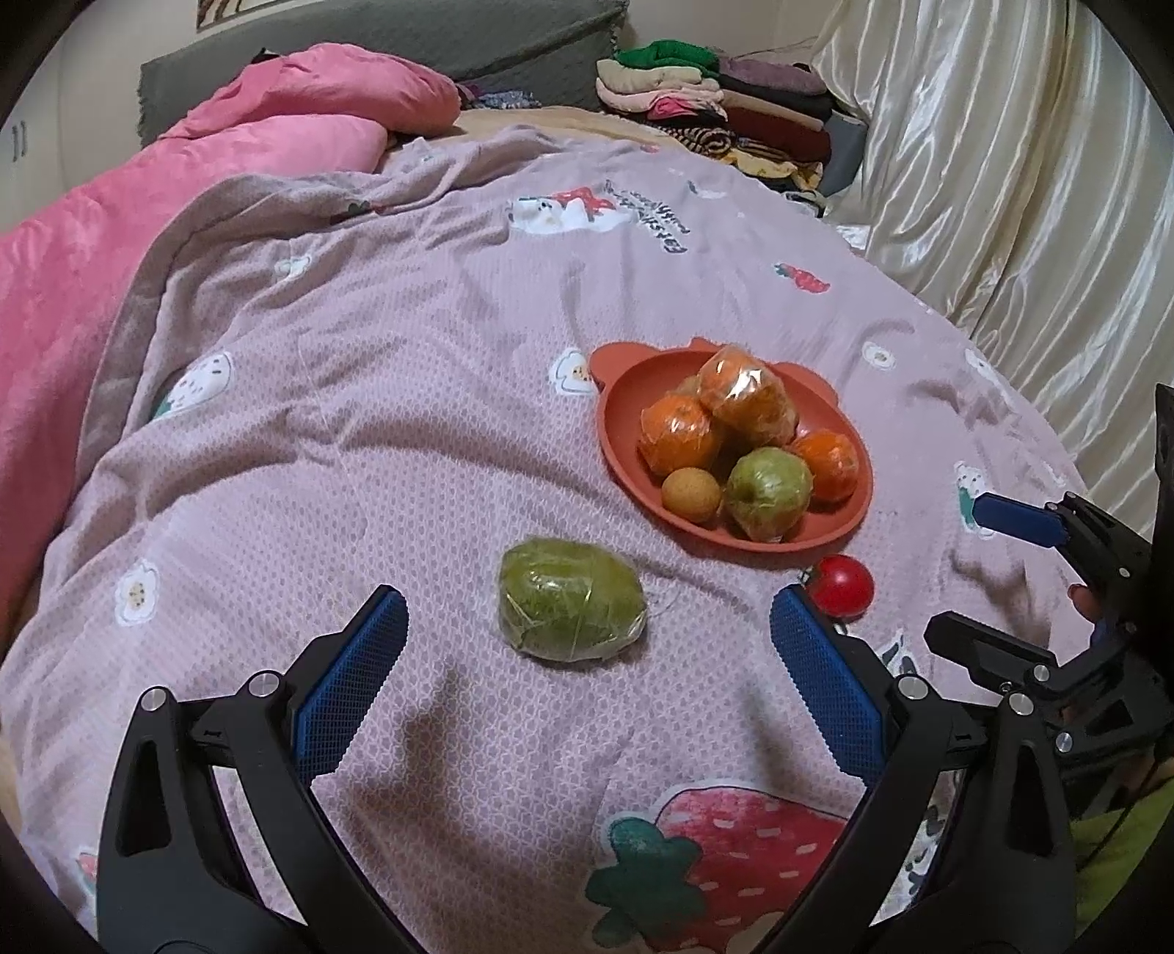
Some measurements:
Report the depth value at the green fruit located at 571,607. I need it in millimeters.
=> 139
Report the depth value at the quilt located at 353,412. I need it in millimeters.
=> 196
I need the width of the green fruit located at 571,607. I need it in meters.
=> 0.050
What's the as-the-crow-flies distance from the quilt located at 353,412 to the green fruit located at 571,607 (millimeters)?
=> 141
